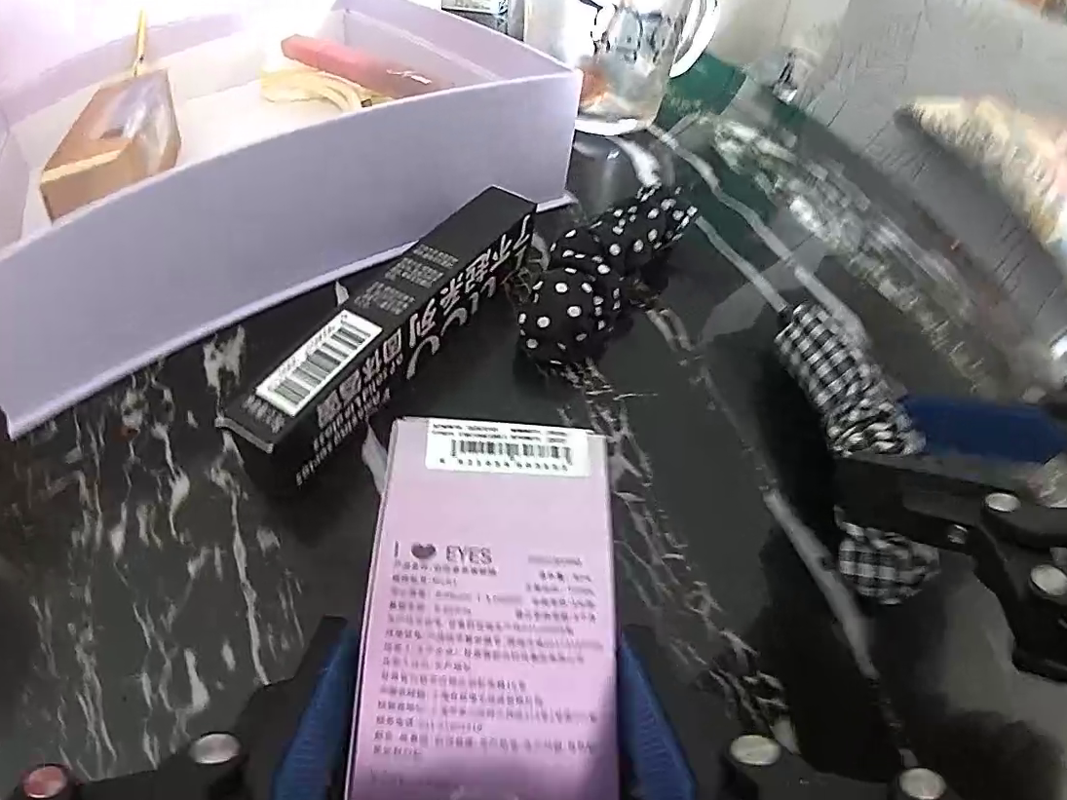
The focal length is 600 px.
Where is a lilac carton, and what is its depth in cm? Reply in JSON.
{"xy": [483, 727], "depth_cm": 10.4}
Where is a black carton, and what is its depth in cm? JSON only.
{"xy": [370, 348], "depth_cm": 13.8}
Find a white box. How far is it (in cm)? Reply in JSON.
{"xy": [45, 309], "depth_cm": 13.1}
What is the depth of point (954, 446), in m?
0.132
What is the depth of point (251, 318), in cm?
17.8
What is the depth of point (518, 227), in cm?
17.2
